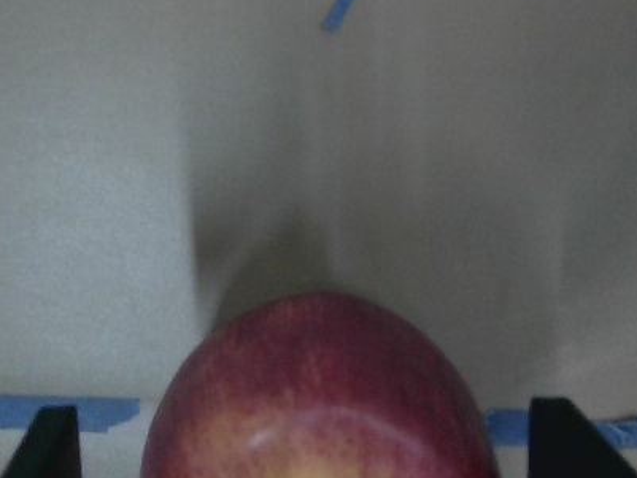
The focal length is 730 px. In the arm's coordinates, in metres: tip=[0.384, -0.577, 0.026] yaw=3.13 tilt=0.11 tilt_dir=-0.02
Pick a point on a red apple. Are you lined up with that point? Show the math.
Red apple: pixel (316, 415)
Going straight down, the gripper lands at: (300, 423)
Offset right in the image ≈ 0.004 m
Offset up in the image ≈ 0.015 m
Image right, in the arm's axes = (cos(yaw), sin(yaw)) = (cos(3.13), sin(3.13)) = (-1.000, 0.012)
Image up, in the arm's axes = (-sin(yaw), cos(yaw)) = (-0.012, -1.000)
Move = offset right · image right + offset up · image up = 0.004 · (-1.000, 0.012) + 0.015 · (-0.012, -1.000) = (-0.004, -0.015) m
New position = tip + move = (0.384, -0.577) + (-0.004, -0.015) = (0.380, -0.592) m
Length of the move = √((-0.004)² + (-0.015)²) = 0.016 m
Lined up (within 0.02 m)? 0.016 < 0.02, so yes
